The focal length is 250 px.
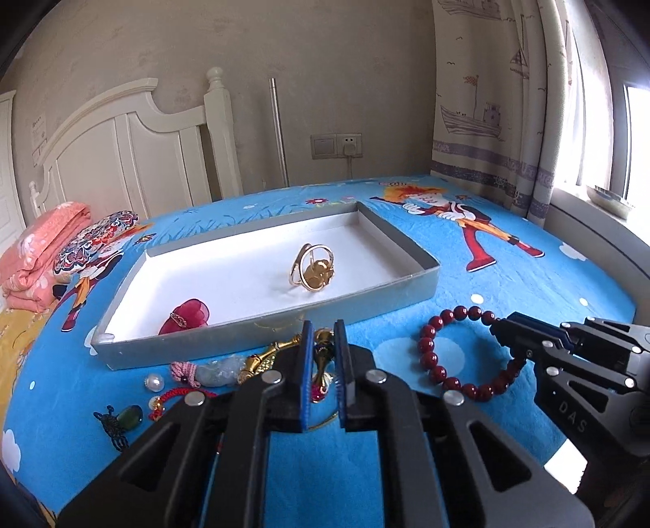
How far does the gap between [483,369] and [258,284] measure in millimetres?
202

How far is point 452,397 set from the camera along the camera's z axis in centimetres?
6.4

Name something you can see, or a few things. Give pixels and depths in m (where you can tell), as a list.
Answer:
- white headboard (134, 154): 0.698 m
- black cord (124, 418)
- pink cord (184, 372)
- blue cartoon-printed bedsheet (508, 284): 0.200 m
- folded pink quilt (37, 260)
- red knotted cord (174, 391)

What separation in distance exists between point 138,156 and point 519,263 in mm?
1146

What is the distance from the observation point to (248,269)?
0.832ft

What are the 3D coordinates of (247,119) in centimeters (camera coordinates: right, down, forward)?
(-26.4, -50.9, 72.6)

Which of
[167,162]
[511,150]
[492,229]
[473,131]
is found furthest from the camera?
[167,162]

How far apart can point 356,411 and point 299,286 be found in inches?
6.47

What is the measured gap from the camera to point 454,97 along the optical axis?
464mm

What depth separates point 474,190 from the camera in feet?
1.716

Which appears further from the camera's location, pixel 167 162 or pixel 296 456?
pixel 167 162

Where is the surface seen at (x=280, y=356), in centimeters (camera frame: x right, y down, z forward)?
(-1.7, 3.6, 9.6)

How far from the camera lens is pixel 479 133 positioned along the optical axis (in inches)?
18.29

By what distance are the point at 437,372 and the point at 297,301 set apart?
12.4 cm

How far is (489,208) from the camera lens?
1.253 ft

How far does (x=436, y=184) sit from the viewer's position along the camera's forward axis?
521mm

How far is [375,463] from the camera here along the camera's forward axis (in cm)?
9.6

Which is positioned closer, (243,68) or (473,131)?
(473,131)
